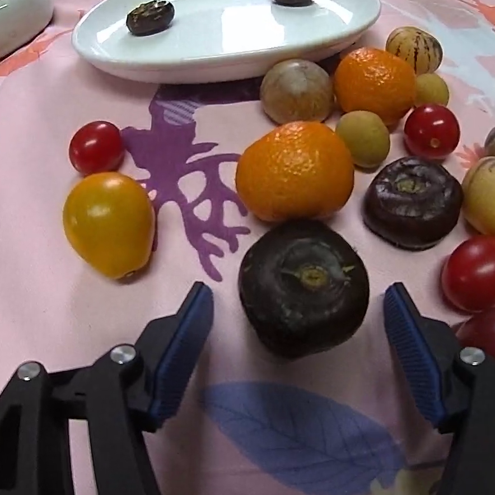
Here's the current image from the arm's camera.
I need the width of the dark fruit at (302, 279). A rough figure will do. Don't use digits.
Four centimetres
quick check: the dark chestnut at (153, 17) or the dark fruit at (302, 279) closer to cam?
The dark fruit
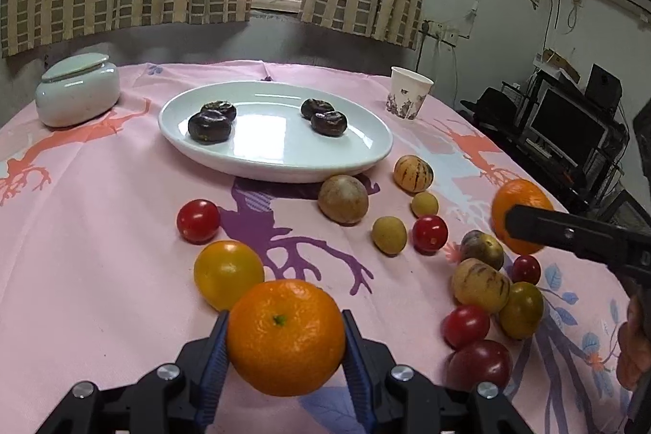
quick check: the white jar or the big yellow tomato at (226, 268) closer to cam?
The big yellow tomato
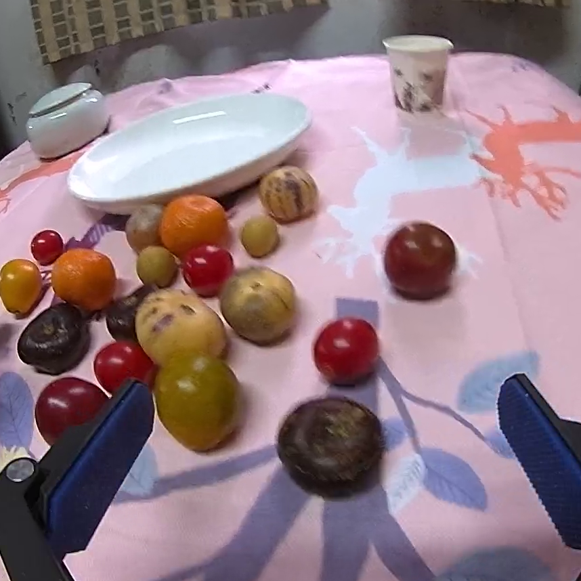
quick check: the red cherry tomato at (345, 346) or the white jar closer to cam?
The red cherry tomato
